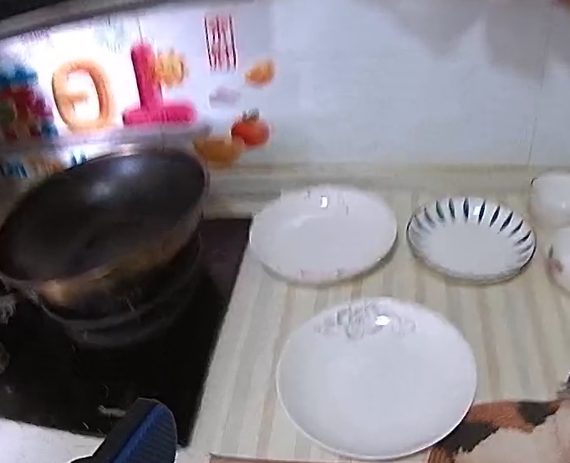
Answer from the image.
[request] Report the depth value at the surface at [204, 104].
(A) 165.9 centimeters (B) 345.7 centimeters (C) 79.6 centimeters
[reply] (C) 79.6 centimeters
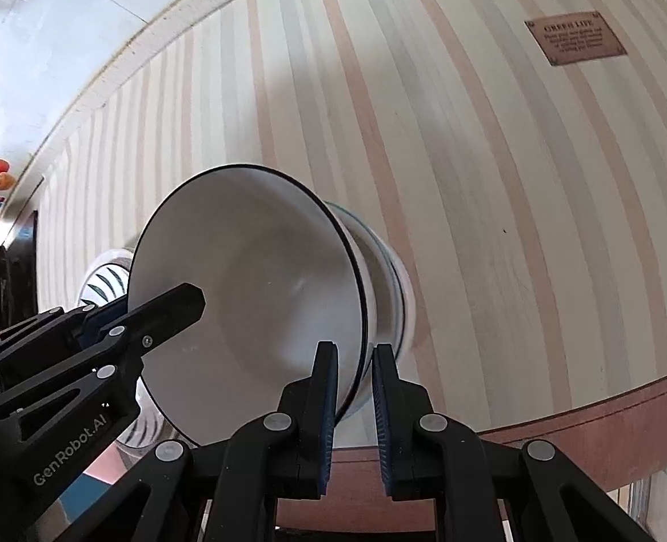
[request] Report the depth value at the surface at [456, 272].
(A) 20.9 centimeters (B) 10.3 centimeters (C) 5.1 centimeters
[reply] (A) 20.9 centimeters
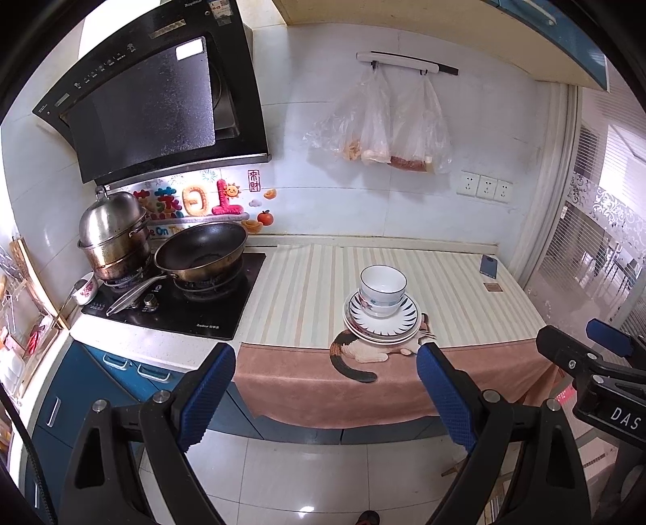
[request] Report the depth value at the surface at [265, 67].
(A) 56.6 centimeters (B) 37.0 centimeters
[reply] (A) 56.6 centimeters
